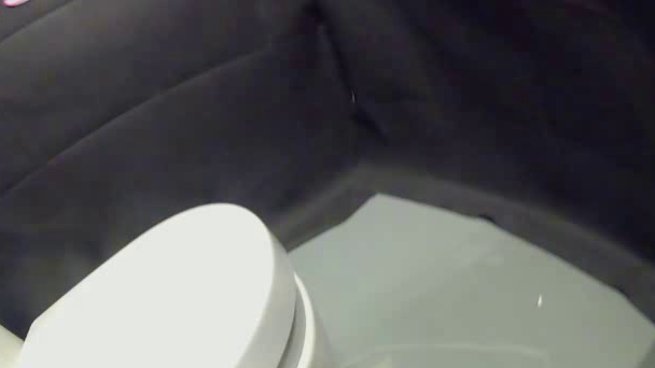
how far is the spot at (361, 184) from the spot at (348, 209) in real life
Around 10.6 cm.
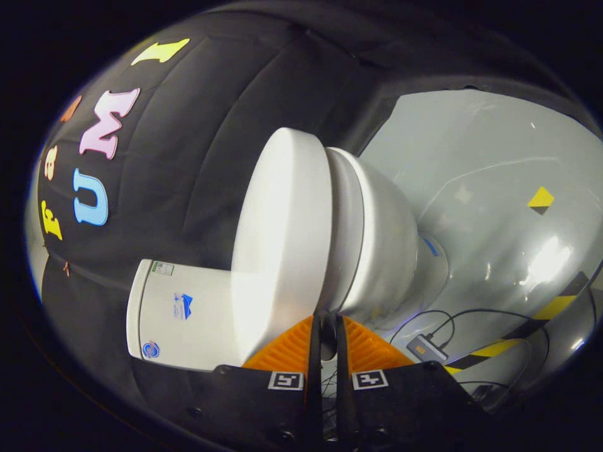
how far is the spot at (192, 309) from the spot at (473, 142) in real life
Around 89.4 cm.
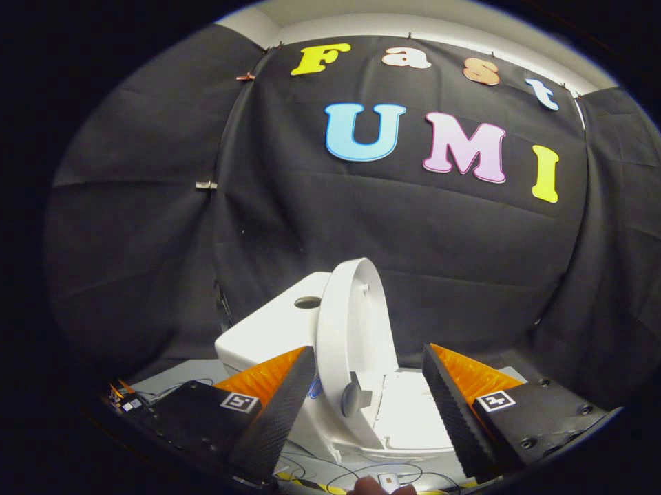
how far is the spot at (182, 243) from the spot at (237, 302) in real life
Around 46.9 cm.
